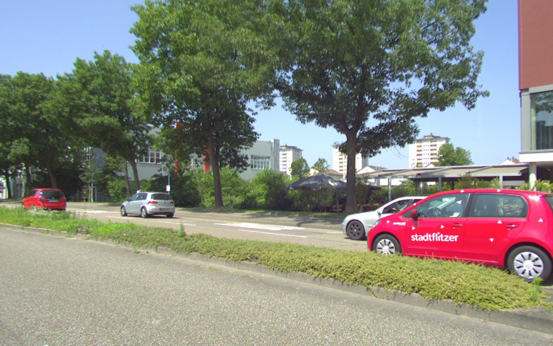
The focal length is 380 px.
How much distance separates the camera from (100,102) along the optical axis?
3401 cm

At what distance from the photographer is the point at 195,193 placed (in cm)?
4103

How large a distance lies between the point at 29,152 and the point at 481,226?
173 ft

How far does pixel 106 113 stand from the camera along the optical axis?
35854mm

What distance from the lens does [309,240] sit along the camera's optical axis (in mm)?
11529

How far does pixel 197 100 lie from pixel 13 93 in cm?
4119

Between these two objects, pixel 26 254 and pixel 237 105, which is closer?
pixel 26 254

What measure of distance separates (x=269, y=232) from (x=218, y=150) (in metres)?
15.9

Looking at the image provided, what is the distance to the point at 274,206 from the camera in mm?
32913

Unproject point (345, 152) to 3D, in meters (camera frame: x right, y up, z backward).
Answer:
(4.09, 1.16, -22.36)

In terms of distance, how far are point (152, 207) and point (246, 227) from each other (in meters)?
6.49

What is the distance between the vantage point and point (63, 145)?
50719 mm

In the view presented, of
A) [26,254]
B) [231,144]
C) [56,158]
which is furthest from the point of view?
[56,158]

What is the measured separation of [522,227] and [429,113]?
13.5 meters

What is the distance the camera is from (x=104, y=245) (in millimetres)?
10138

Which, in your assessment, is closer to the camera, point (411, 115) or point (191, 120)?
point (411, 115)

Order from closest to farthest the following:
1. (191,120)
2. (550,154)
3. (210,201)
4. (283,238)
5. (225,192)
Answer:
(283,238), (550,154), (191,120), (210,201), (225,192)

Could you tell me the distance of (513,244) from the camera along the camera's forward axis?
5.74 metres

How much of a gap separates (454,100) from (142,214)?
54.4 ft

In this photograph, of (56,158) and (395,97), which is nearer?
(395,97)

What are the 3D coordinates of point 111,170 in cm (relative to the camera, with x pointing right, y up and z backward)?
(-2338, 38, -5645)

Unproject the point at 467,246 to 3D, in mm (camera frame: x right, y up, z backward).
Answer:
(3183, -1185, -6221)

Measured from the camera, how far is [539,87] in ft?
67.1
